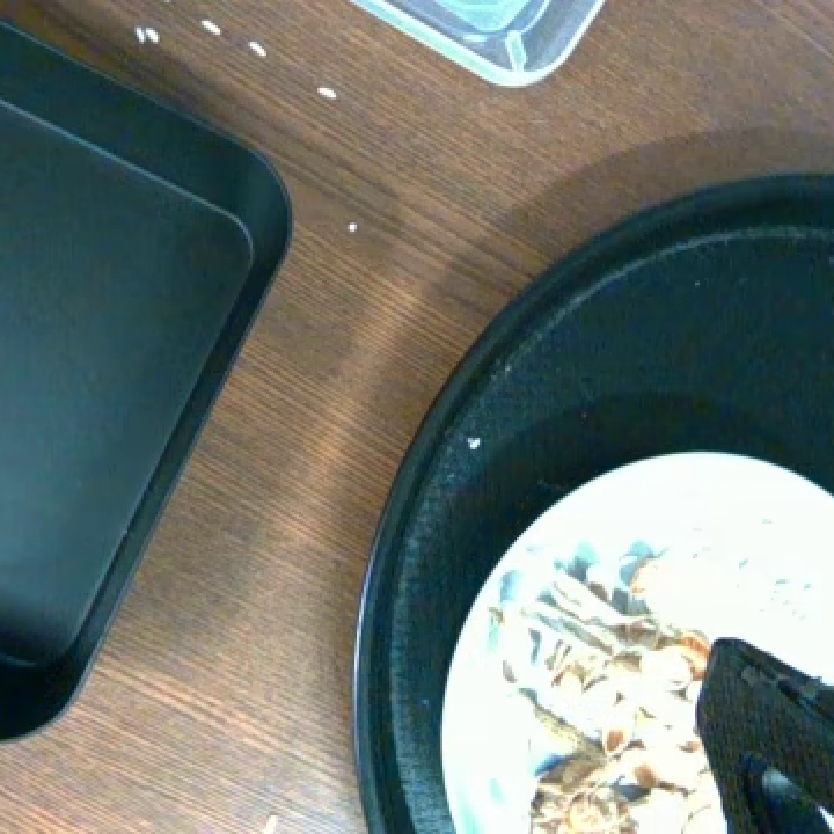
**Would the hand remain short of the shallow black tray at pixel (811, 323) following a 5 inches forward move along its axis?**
yes

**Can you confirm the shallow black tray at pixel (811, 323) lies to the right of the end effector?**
yes

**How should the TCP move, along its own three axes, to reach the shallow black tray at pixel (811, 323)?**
7.3 inches to the right; 0.9 inches down; 8.3 inches forward

